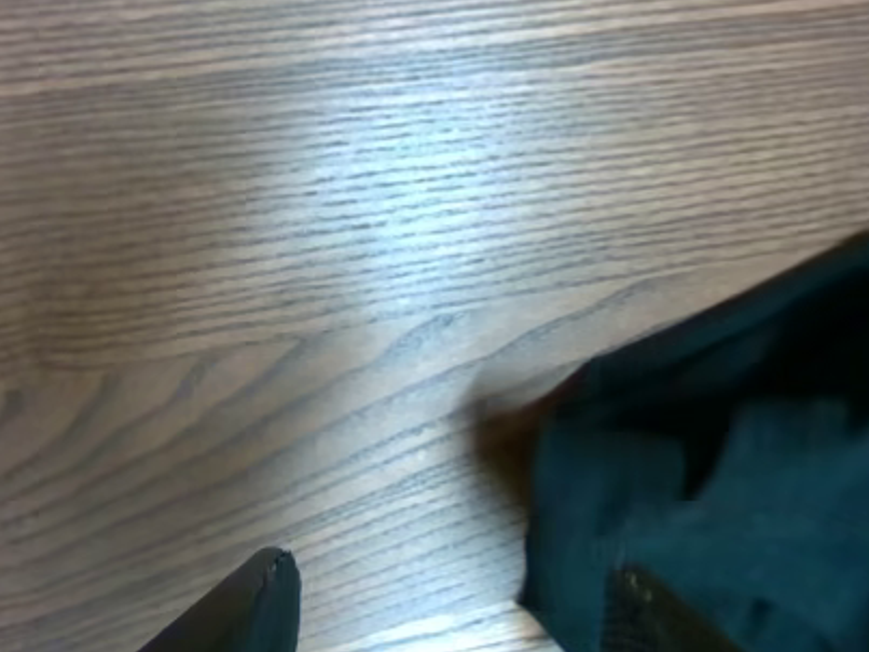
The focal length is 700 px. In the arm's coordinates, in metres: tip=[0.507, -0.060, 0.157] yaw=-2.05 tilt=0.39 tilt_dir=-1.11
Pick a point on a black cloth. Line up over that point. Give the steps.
Black cloth: pixel (785, 463)
Spot straight below the gripper: (345, 366)
Error right in the image ~ 0.171 m
Error up in the image ~ -0.041 m
Image right, in the arm's axes = (cos(yaw), sin(yaw)) = (cos(-2.05), sin(-2.05)) = (-0.461, -0.887)
Image up, in the arm's axes = (-sin(yaw), cos(yaw)) = (0.887, -0.461)
Move = error right * image right + error up * image up = 0.171 * (-0.461, -0.887) + (-0.041) * (0.887, -0.461) = (-0.115, -0.133) m
Target = tip + move = (0.507, -0.060) + (-0.115, -0.133) = (0.392, -0.193) m
Distance to move = sqrt((-0.115)**2 + (-0.133)**2) = 0.176 m
Lined up already (within 0.02 m)? 0.176 >= 0.02, so no
